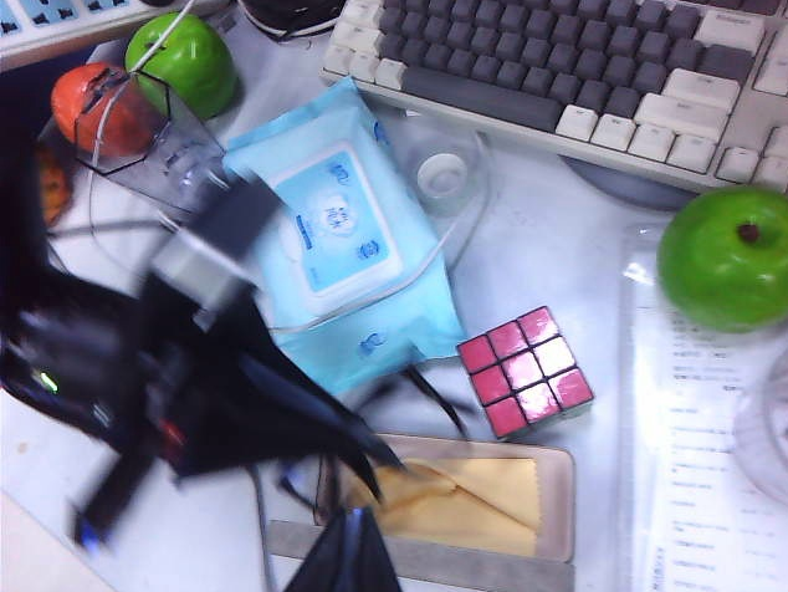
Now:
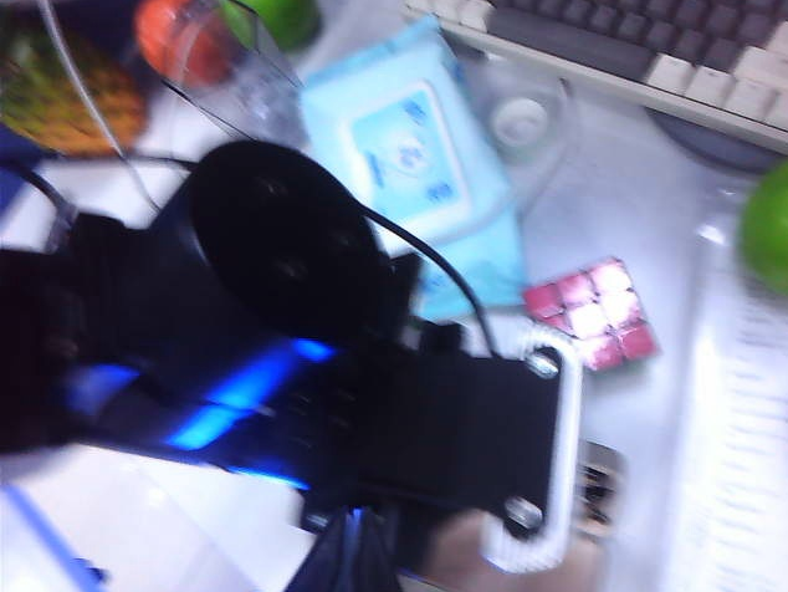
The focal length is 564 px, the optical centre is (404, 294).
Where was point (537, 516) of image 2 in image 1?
out of view
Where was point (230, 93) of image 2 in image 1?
[150, 164]
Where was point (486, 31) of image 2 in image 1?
[400, 90]
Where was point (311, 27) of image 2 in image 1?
[232, 94]
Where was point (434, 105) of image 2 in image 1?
[356, 164]
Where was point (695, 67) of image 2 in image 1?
[599, 115]
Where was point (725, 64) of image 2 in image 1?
[626, 110]
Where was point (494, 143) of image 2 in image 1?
[418, 197]
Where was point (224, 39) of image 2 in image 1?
[141, 110]
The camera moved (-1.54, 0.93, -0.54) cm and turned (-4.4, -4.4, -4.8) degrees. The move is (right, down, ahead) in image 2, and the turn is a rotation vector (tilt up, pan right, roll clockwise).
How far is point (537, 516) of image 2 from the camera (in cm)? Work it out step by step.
Match in image 1: out of view, so can't triangulate
Estimated depth ≈ 16.0 cm
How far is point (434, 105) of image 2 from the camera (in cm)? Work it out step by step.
Match in image 1: (356, 164)
Lens distortion: small
With the camera's turn undone = (356, 164) rotated by (4.4, 4.4, 4.8) degrees = (412, 116)
Shift in x = 412 - 434 = -22 px
Pixels from centre = 412 - 404 = 8 px
Depth = (focal length × move right - pixels from centre × move ahead) / shift = (564 × (-1.54) - 8 × (-0.54)) / (-22) = (-868.56 - (-4.32)) / (-22) = -864.24 / (-22) = 39.3 cm
